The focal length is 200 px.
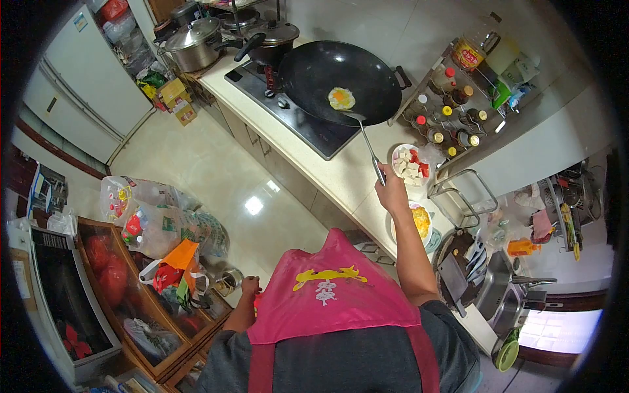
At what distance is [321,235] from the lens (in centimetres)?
147.5

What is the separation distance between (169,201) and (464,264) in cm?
174.4

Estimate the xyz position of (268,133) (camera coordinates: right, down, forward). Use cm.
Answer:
(-18.3, -26.9, 76.1)

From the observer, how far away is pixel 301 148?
0.753 m

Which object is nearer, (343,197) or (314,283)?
(314,283)

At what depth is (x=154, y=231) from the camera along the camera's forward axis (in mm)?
733

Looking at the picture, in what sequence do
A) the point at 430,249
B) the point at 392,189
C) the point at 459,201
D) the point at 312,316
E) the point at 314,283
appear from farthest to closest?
the point at 459,201 > the point at 430,249 > the point at 392,189 > the point at 314,283 > the point at 312,316

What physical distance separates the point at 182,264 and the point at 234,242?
0.666 metres

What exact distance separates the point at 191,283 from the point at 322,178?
2.539ft

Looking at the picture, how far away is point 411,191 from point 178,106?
6.326 feet

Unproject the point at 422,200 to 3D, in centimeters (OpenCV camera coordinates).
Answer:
(45.8, 0.0, 76.9)

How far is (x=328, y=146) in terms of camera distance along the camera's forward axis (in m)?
0.762

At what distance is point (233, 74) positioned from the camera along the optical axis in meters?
0.833

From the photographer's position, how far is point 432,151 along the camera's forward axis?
0.719m

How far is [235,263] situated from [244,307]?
0.961 metres

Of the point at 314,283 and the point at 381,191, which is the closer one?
the point at 314,283

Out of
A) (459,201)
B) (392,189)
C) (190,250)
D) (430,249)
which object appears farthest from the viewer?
(190,250)

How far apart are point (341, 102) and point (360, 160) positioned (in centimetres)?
24.8

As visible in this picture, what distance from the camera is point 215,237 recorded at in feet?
4.073

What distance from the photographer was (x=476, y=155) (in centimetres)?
61.1

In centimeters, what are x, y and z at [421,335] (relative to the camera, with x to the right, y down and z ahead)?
(13.5, 17.0, 18.5)

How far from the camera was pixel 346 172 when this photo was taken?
2.453 feet
